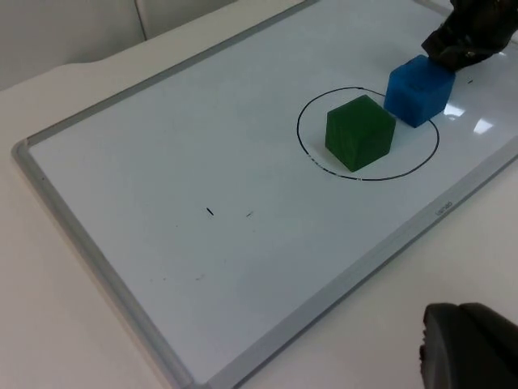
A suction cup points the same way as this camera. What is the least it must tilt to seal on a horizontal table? Approx. 42°
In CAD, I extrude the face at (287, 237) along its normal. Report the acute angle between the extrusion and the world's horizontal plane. Approx. 89°
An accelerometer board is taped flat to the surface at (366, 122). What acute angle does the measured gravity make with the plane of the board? Approx. 88°
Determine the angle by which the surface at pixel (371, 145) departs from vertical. Approx. 4°
